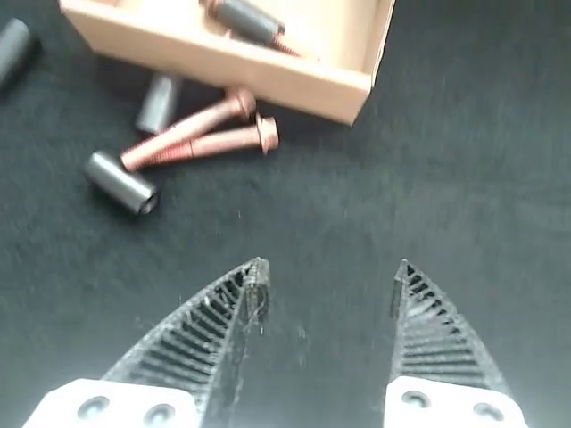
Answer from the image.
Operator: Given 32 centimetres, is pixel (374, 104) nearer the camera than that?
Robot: yep
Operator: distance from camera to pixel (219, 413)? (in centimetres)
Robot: 8.8 centimetres
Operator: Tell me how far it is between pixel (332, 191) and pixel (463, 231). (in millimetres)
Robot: 79 millimetres
